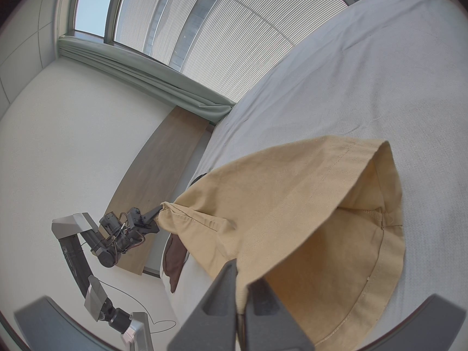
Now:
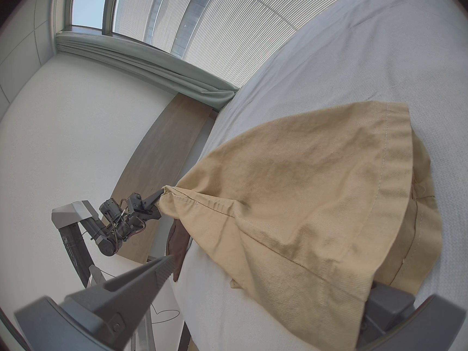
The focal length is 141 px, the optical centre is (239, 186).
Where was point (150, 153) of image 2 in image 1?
[147, 165]
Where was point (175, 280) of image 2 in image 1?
[172, 291]
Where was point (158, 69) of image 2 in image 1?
[157, 81]
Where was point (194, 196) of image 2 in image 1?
[191, 213]
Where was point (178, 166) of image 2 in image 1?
[174, 178]
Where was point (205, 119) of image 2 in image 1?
[202, 132]
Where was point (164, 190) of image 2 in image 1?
[163, 206]
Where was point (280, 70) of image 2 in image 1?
[275, 89]
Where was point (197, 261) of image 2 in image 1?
[195, 274]
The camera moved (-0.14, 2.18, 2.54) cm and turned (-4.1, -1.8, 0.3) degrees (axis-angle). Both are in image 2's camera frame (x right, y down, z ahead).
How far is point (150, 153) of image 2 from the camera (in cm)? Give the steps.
Same point in image 1: (147, 165)
Lens distortion: too large to triangulate
Depth: about 95.3 cm
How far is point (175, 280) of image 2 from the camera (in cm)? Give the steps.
Same point in image 1: (172, 291)
Lens distortion: too large to triangulate
Depth: about 44.8 cm
